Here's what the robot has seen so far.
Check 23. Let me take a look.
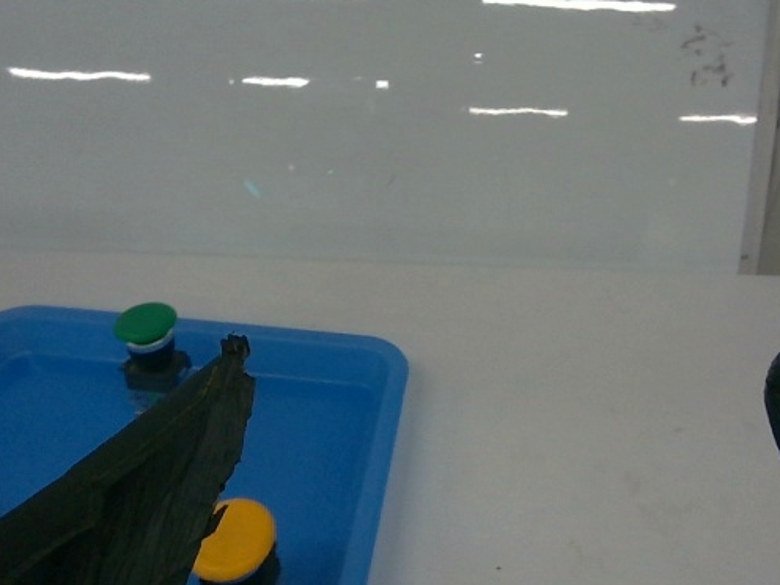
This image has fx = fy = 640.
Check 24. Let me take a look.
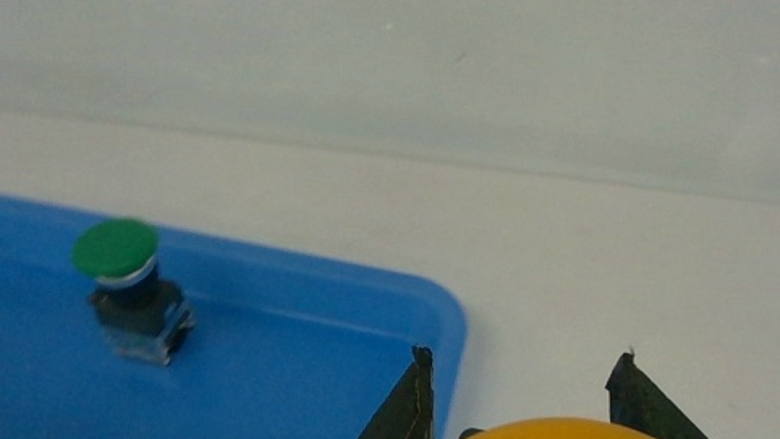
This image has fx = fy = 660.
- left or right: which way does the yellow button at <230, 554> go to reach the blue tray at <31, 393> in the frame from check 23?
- left
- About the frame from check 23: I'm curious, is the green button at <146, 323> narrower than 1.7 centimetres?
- nope
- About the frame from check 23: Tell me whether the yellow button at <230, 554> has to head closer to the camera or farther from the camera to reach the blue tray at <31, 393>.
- farther
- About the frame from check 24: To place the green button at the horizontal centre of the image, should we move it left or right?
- right
